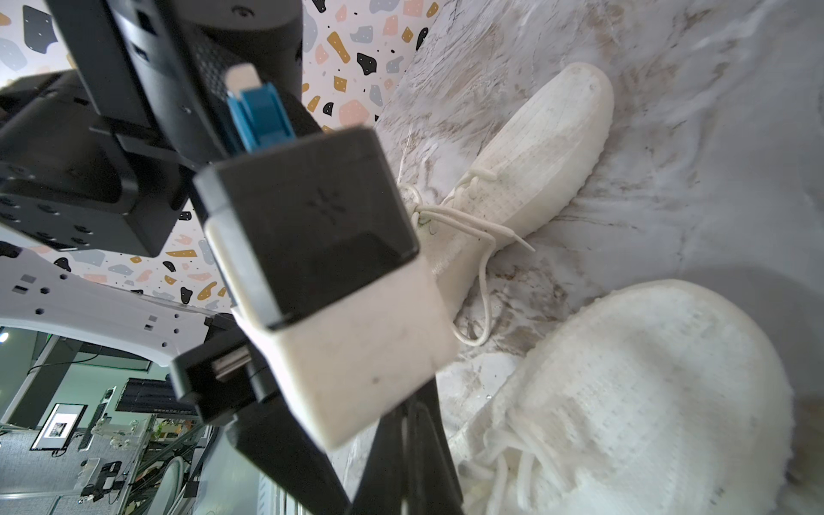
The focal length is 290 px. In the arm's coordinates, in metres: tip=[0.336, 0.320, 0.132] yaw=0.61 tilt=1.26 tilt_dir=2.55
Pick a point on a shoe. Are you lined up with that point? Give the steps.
Shoe: pixel (639, 415)
Where the gripper would land if lowered vertically: (512, 436)
Gap right in the picture ≈ 0.046 m
Gap up in the picture ≈ 0.005 m
Picture right, in the arm's axes = (cos(yaw), sin(yaw)) = (cos(0.61), sin(0.61)) = (0.820, 0.573)
Picture up, in the arm's axes = (-sin(yaw), cos(yaw)) = (-0.573, 0.820)
Move = gap right * picture right + gap up * picture up = 0.046 * (0.820, 0.573) + 0.005 * (-0.573, 0.820) = (0.035, 0.030) m
Goal = tip + move = (0.336, 0.320) + (0.035, 0.030) = (0.371, 0.350) m
Distance to move = sqrt(0.035^2 + 0.030^2) = 0.046 m
Lined up (within 0.02 m)? 0.046 >= 0.02, so no
